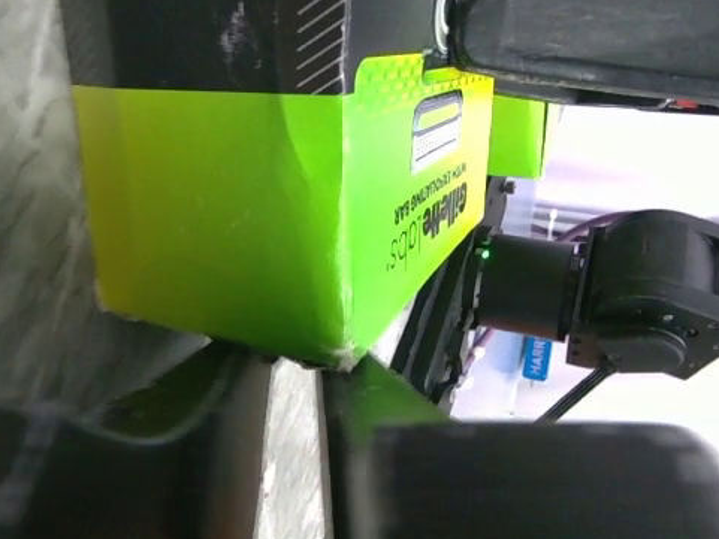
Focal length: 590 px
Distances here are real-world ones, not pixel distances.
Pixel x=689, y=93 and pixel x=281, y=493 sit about 17.0 cm from each other.
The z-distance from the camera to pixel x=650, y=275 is 32.0 cm.
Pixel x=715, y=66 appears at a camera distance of 12.5 cm.
